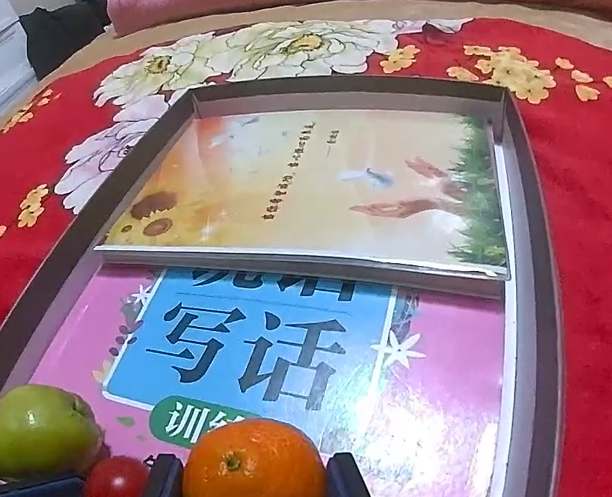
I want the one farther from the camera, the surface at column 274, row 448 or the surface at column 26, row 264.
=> Measured from the camera, the farther of the surface at column 274, row 448 and the surface at column 26, row 264 is the surface at column 26, row 264.
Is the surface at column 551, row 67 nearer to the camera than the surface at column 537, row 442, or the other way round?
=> In this photo, of the surface at column 537, row 442 and the surface at column 551, row 67, the one closer to the camera is the surface at column 537, row 442.
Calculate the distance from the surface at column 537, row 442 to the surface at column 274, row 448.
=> A straight line from the surface at column 537, row 442 to the surface at column 274, row 448 would be 8.2 centimeters long.
